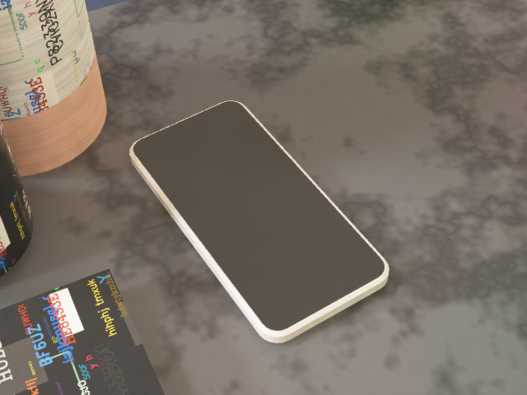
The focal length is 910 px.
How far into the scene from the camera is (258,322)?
0.397m

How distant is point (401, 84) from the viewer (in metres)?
0.506

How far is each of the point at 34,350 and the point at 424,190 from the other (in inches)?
7.97

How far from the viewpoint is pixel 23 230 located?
422 millimetres

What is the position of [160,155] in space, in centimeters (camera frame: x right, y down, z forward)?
(-5.2, -2.1, 46.3)

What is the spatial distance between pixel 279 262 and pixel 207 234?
3.8 cm

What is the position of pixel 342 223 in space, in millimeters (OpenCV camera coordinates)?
(37, 12, 431)

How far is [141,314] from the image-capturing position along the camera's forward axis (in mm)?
410

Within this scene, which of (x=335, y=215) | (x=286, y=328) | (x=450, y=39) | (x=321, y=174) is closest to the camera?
(x=286, y=328)

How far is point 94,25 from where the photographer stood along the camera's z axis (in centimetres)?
54.6

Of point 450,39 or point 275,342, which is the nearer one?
point 275,342

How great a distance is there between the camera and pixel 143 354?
0.375 metres

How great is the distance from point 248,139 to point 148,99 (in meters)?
0.069

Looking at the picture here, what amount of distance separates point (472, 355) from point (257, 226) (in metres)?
0.114

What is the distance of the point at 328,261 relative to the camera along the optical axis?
0.417 m

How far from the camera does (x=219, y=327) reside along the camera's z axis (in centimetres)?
40.5

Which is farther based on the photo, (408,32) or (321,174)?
(408,32)
